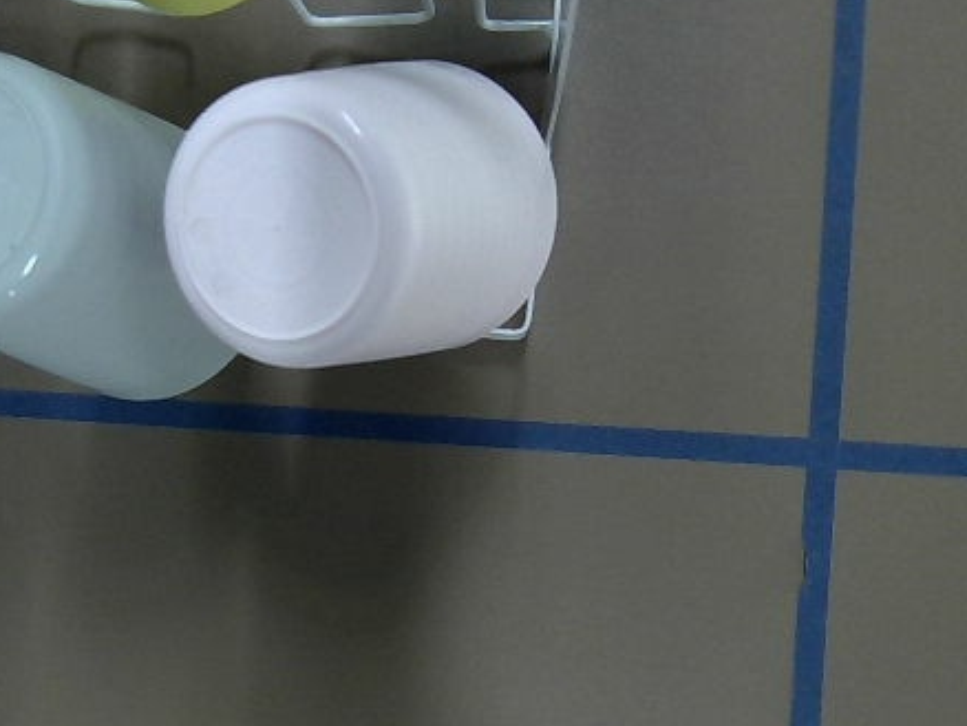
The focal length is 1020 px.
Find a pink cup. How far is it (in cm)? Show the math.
Location: (356, 212)
Opposite edges: (342, 69), (380, 360)
Size in pixels = sqrt((380 - 342)^2 + (360 - 69)^2) = 293 px
True size: about 5.9 cm
Distance = focal length * true size / size in pixels = 1020 * 5.9 / 293 = 20.5 cm
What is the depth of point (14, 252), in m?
0.204
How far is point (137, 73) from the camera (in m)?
0.368
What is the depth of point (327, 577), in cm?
35.8
